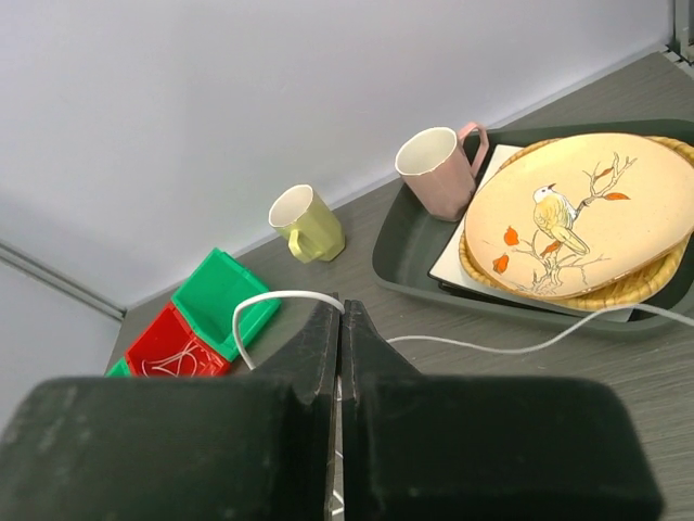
Can you tell me which is farther away, the surface at (x=504, y=427) or the surface at (x=328, y=272)? The surface at (x=328, y=272).
Say the depth of the surface at (x=346, y=275). 649 mm.
Camera-to-surface at (x=626, y=238) range? 361 mm.
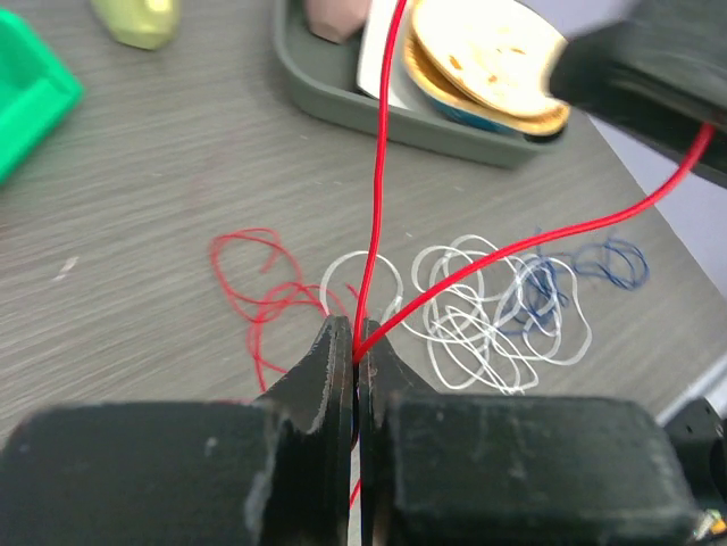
Say the depth of the surface at (x=633, y=220). 582 mm.
Camera-to-surface at (x=441, y=325) range? 435 mm.
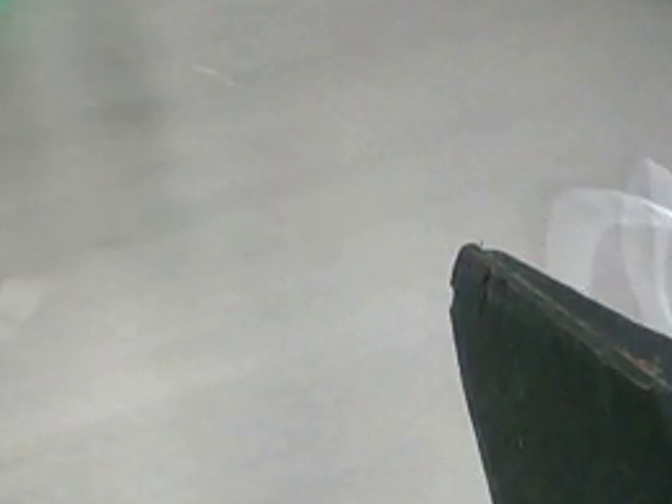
Say the depth of the surface at (x=611, y=407). 103 mm.
Camera-to-surface at (x=249, y=298) range? 381 mm.
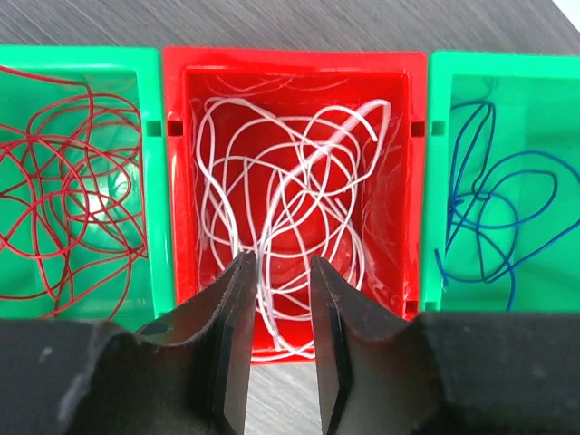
Say the depth of the surface at (x=239, y=288). 103 mm.
Camera-to-surface at (x=121, y=294) range? 242 mm.
